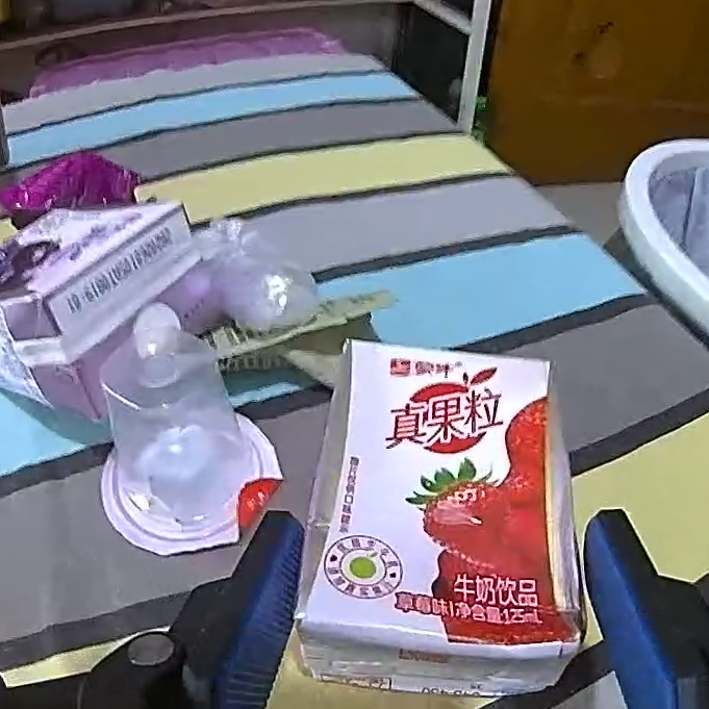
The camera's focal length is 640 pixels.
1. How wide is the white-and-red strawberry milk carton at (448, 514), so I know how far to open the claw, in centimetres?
5.1
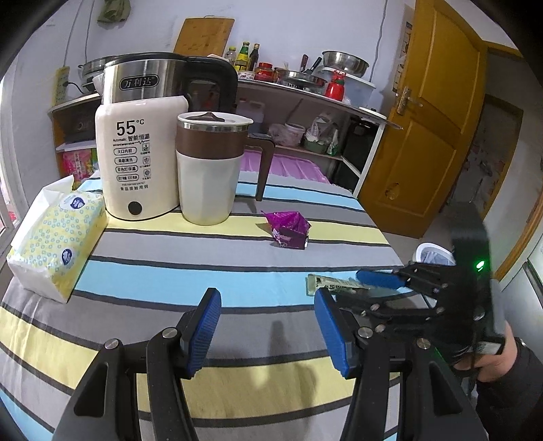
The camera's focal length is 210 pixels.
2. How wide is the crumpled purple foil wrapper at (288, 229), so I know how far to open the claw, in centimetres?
4.9
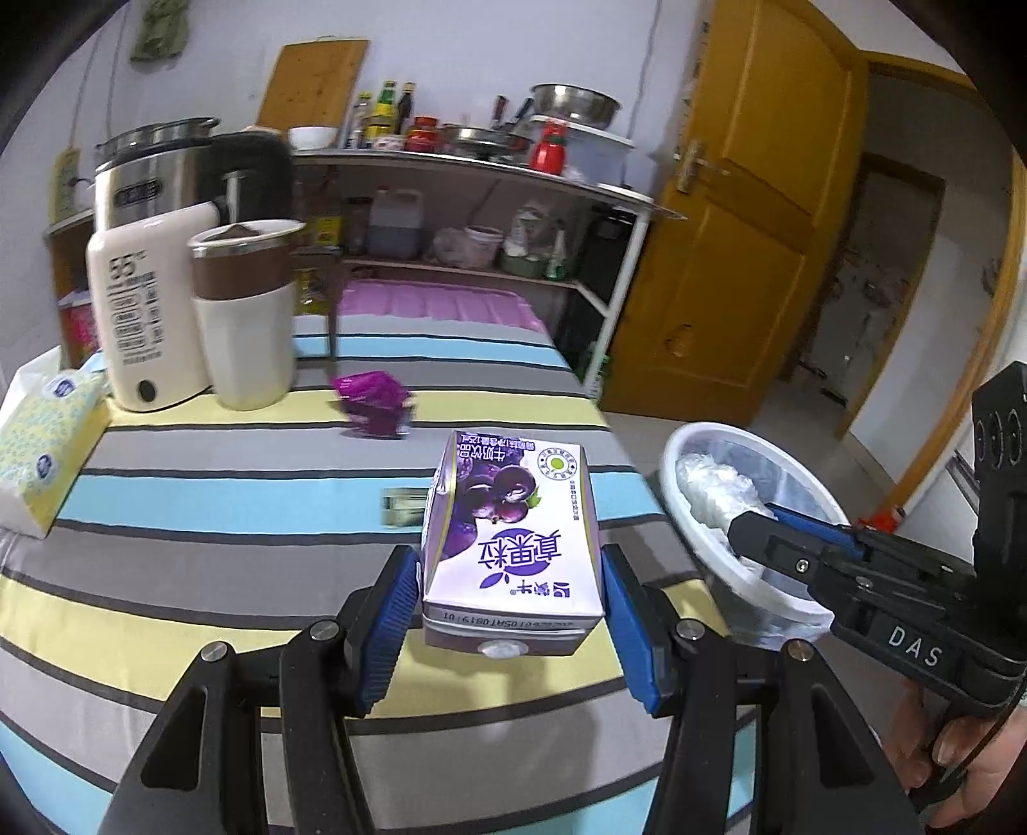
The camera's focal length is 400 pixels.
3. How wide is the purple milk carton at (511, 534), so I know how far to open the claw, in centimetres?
5.3
